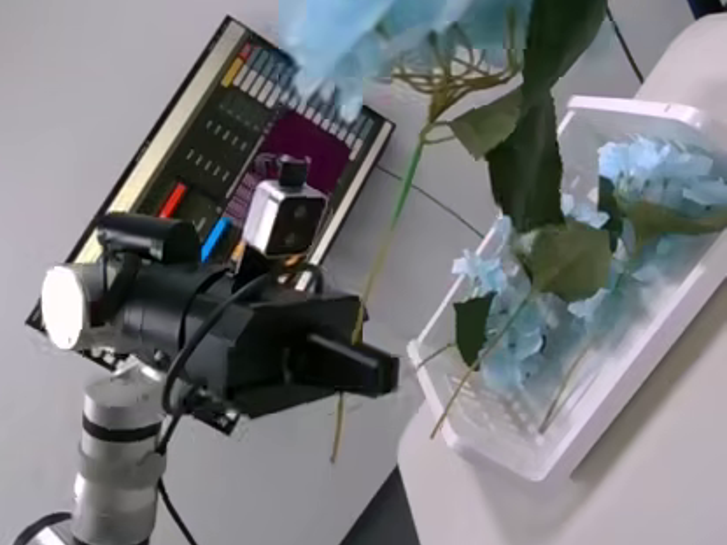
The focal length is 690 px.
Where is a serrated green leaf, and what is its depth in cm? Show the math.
Location: (472, 321)
Edges: (463, 359), (475, 299)
Size in pixels = sqrt((475 - 463)**2 + (359 - 299)**2) = 61 px
Physical size ~ 6.7 cm
Distance = focal length * physical size / size in pixels = 690 * 6.7 / 61 = 75.8 cm
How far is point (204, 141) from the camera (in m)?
2.050
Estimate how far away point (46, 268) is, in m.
2.375
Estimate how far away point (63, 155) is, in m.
2.292
